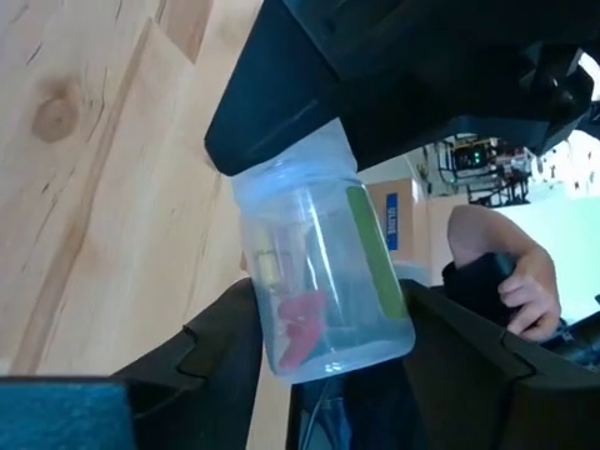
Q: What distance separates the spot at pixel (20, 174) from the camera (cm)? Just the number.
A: 18.1
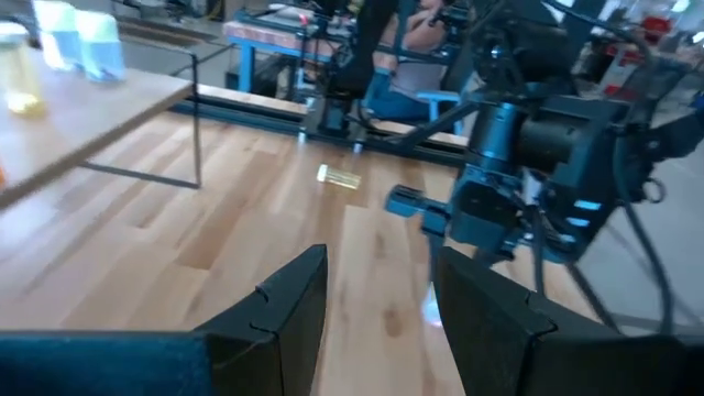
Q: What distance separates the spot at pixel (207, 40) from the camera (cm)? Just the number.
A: 397.1
